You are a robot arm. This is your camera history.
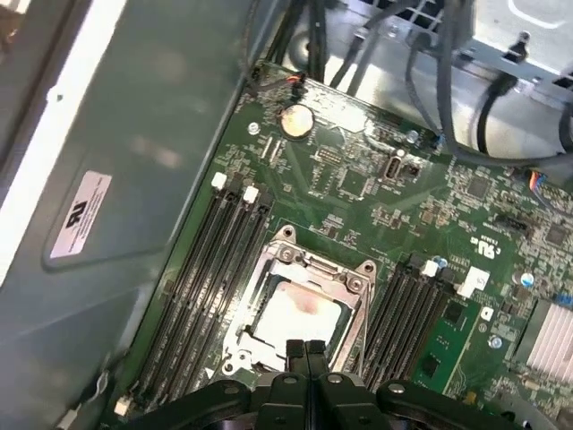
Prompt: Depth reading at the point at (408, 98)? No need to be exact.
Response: 24cm.

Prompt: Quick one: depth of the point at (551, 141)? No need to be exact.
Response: 24cm.

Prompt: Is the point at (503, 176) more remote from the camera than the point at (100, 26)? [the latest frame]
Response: Yes.

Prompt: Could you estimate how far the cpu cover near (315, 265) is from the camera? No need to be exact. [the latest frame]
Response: 22cm.

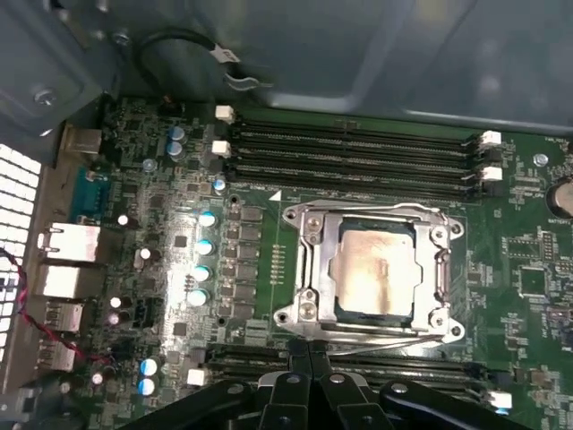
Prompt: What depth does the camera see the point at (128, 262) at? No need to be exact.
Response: 19cm.

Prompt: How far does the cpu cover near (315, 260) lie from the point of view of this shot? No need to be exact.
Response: 19cm.

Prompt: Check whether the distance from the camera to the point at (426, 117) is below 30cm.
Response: Yes.

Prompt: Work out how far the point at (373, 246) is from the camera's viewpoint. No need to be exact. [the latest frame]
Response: 19cm.

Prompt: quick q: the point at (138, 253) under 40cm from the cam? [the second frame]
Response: Yes.

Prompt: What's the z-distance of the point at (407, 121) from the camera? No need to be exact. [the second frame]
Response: 21cm.

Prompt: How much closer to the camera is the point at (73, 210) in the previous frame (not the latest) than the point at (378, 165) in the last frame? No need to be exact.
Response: 9cm.

